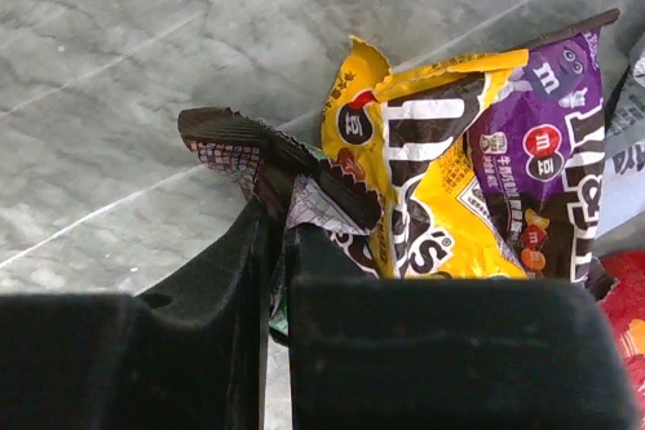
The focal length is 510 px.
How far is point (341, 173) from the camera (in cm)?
13.8
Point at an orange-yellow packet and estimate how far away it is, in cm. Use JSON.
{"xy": [393, 128], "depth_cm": 13.3}
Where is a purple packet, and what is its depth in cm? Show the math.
Pixel: (537, 142)
Endpoints: (525, 267), (547, 35)
Size in the image = sqrt((547 - 525)^2 + (267 - 35)^2) = 233 px
True size: about 7.7 cm
Distance = focal length * true size / size in the image = 510 * 7.7 / 233 = 16.9 cm
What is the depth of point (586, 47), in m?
0.159
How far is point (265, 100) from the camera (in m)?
0.152
